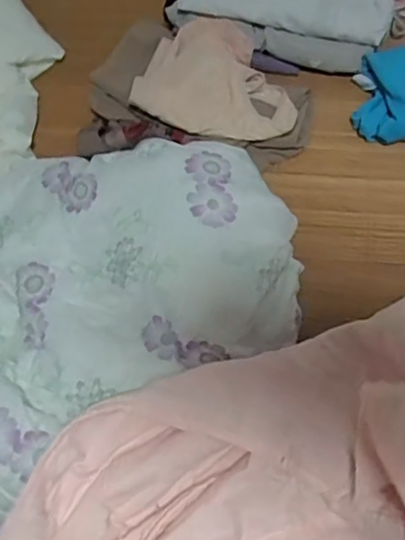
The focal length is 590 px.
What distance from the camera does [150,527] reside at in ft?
2.11

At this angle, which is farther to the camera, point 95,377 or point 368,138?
point 368,138

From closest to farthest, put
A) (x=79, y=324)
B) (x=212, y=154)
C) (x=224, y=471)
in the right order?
(x=224, y=471)
(x=79, y=324)
(x=212, y=154)

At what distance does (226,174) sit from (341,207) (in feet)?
0.61

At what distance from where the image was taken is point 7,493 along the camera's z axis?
672 millimetres

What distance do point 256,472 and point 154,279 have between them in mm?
257

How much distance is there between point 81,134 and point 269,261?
0.35 metres

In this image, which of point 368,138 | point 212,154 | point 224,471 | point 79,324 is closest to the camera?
point 224,471

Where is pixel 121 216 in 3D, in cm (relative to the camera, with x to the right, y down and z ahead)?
(-10.7, -7.3, 78.8)

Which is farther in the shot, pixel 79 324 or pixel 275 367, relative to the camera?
pixel 79 324

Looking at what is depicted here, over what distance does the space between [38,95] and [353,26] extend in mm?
554

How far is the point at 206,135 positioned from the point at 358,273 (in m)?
0.30

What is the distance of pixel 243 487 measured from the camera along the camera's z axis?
2.080 feet

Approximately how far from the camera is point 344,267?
826 millimetres

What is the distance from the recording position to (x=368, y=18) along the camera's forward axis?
0.99 metres

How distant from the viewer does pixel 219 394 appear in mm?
645

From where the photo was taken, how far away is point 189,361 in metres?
0.73

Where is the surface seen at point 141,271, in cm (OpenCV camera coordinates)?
(-7.6, 0.0, 75.8)

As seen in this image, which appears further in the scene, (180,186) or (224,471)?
(180,186)

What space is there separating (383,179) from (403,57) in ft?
0.71

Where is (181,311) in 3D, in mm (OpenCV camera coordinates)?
(-25, 49, 743)

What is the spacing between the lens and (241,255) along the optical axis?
29.80 inches

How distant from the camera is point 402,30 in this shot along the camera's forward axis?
99.7 cm
